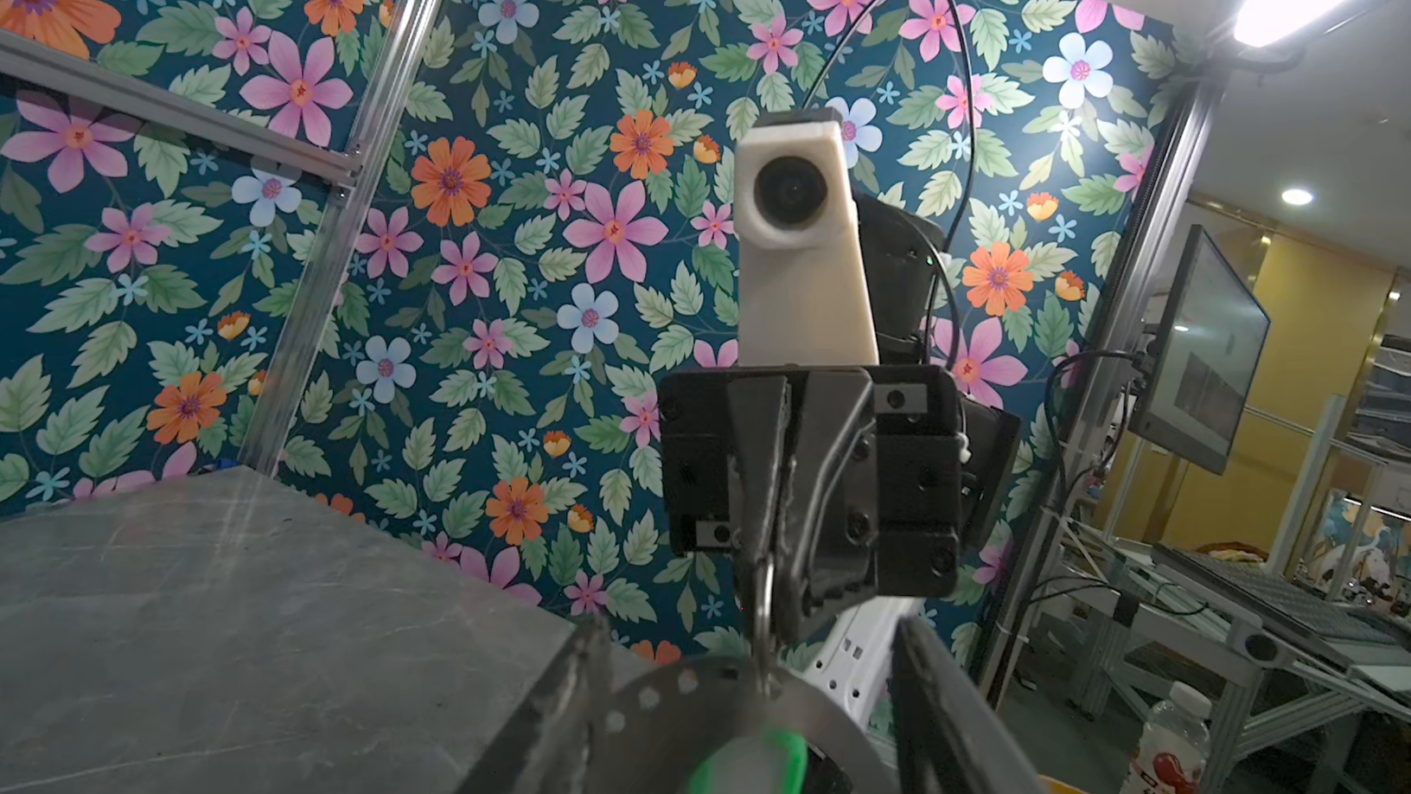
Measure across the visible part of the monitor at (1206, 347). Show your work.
Physical size ≈ 20.0 cm
Endpoints: (1174, 452), (1231, 268)
Size in the image = sqrt((1231 - 1174)^2 + (452 - 268)^2) = 193 px
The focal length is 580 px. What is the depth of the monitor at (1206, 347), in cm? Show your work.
Depth = focal length * physical size / size in the image = 580 * 20.0 / 193 = 60.1 cm
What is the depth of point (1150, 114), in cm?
73.0
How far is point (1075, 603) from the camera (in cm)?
70.5
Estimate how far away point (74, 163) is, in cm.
53.4
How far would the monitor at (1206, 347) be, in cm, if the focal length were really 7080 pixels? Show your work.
Depth = focal length * physical size / size in the image = 7080 * 20.0 / 193 = 733.7 cm
